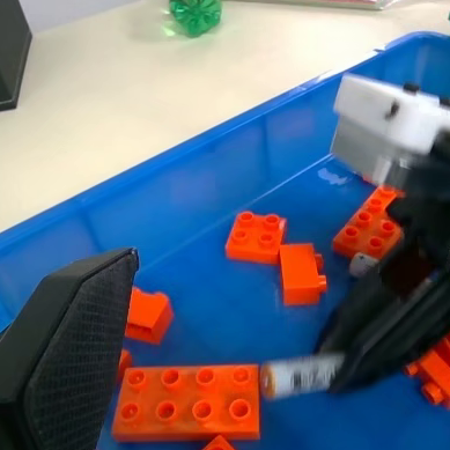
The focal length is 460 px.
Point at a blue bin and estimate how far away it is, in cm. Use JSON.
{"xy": [371, 445], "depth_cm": 18.0}
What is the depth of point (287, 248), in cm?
24.2
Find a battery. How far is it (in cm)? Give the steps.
Location: (307, 374)
Endpoints: (260, 382), (336, 370)
Size in pixels = √((336 - 260)² + (382 - 370)²) = 77 px
Actual size ≈ 3.2 cm
Distance = focal length × actual size / size in pixels = 460 × 3.2 / 77 = 19.1 cm
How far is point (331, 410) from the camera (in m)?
0.192
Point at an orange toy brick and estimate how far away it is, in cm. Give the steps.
Location: (207, 400)
Endpoints: (118, 404), (259, 401)
Size in pixels = √((259 - 118)² + (404 - 401)²) = 141 px
Actual size ≈ 5.9 cm
Distance = focal length × actual size / size in pixels = 460 × 5.9 / 141 = 19.2 cm
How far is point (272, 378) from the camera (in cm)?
18.4
